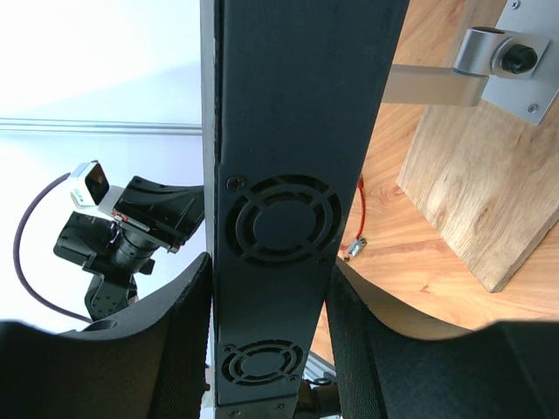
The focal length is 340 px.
the metal post at (x=489, y=65) fingertip range (cm) ... 27.8
